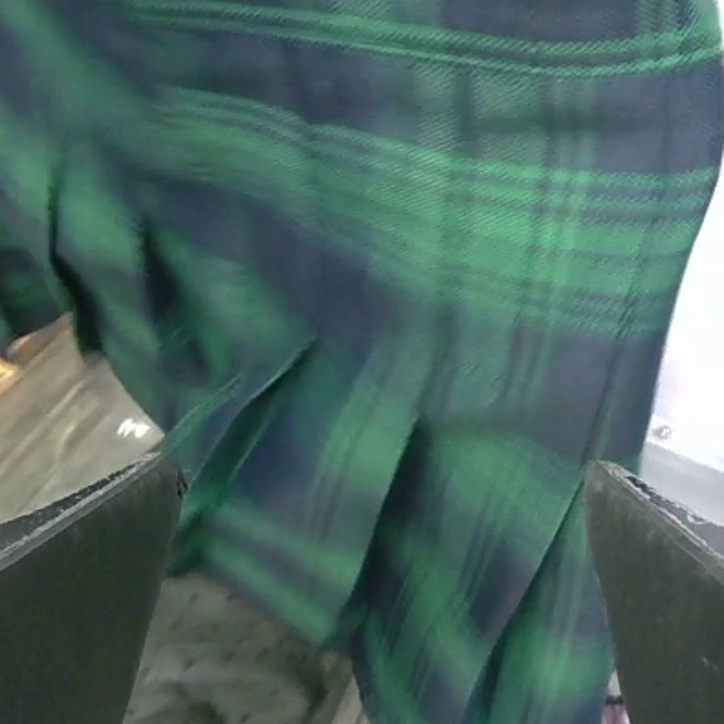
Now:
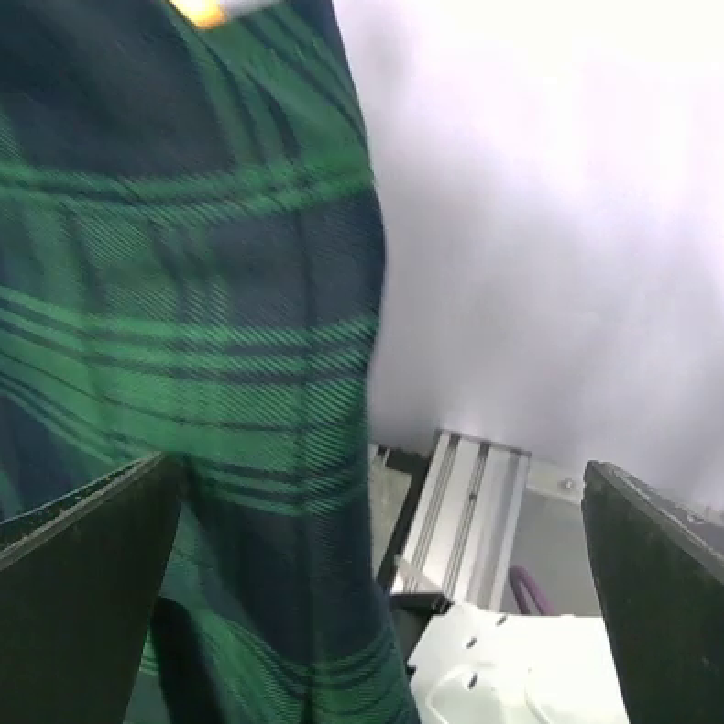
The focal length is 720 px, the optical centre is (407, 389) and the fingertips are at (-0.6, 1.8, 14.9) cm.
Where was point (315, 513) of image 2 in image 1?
[636, 332]
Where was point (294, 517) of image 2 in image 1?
[615, 335]
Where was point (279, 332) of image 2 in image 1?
[638, 177]
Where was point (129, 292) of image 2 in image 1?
[502, 140]
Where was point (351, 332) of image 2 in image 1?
[703, 179]
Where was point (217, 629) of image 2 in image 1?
[476, 447]
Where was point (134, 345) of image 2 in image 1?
[499, 185]
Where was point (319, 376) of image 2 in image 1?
[669, 215]
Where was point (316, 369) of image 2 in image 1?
[667, 208]
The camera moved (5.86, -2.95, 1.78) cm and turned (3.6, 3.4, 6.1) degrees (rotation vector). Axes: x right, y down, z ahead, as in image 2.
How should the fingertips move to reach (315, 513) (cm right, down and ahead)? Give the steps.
Match in image 1: (636, 332)
Lens distortion: small
Corrected for the turn = (636, 332) rotated by (-3.6, -3.4, -6.1) degrees = (584, 357)
Shift in x = 584 − 315 = 269 px
Pixels from centre = 584 − 407 = 177 px
Depth = (focal length × move right − pixels from centre × move ahead) / shift = (720 × 5.86 − 177 × 1.78) / 269 = (4219.2 − 315.06) / 269 = 3904.14 / 269 = 14.5 cm
Right of the camera = (x − centre x) × depth / focal length = (315 − 407) × 14.5 / 720 = -1.9 cm
Down from the camera = (y − centre y) × depth / focal length = (513 − 389) × 14.5 / 720 = 2.5 cm
From the fingertips = (right, down, depth) − fingertips = (-1.9, 2.5, 14.5) − (-0.6, 1.8, 14.9) = (-1.3, 0.7, -0.4) cm
Between the fingers? yes
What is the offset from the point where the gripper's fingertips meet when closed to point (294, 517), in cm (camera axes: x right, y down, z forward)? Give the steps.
Match in image 1: (615, 335)
Lens distortion: small
Corrected for the turn = (615, 335) rotated by (-3.6, -3.4, -6.1) degrees = (564, 362)
Shift in x = 564 − 294 = 270 px
Pixels from centre = 564 − 407 = 157 px
Depth = (focal length × move right − pixels from centre × move ahead) / shift = (720 × 5.86 − 157 × 1.78) / 270 = (4219.2 − 279.46) / 270 = 3939.74 / 270 = 14.6 cm
Right of the camera = (x − centre x) × depth / focal length = (294 − 407) × 14.6 / 720 = -2.3 cm
Down from the camera = (y − centre y) × depth / focal length = (517 − 389) × 14.6 / 720 = 2.6 cm
From the fingertips = (right, down, depth) − fingertips = (-2.3, 2.6, 14.6) − (-0.6, 1.8, 14.9) = (-1.7, 0.8, -0.3) cm
Between the fingers? yes
